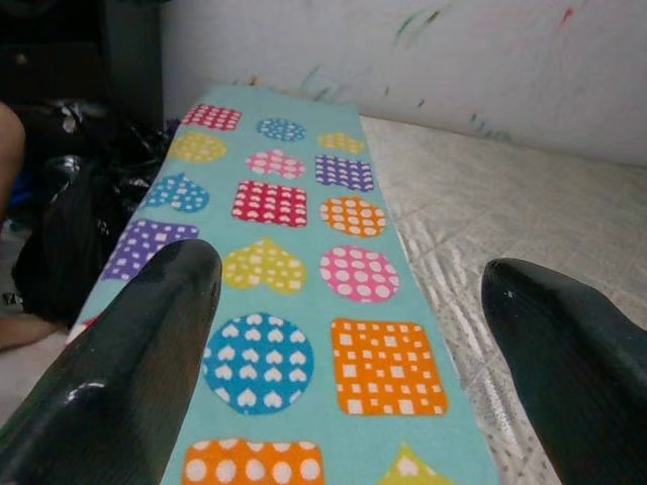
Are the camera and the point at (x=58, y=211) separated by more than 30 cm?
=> yes
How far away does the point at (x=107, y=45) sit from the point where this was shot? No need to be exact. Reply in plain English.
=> 82 cm or so.
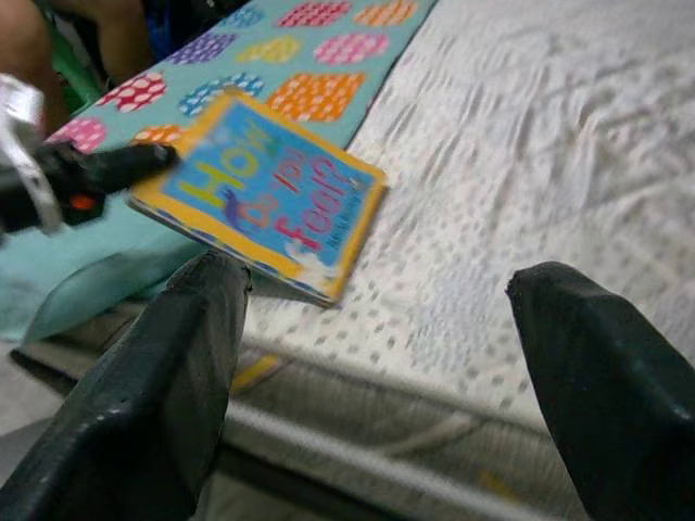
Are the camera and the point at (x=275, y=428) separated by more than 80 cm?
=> no
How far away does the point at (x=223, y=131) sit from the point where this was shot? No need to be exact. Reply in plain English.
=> 40 cm or so.
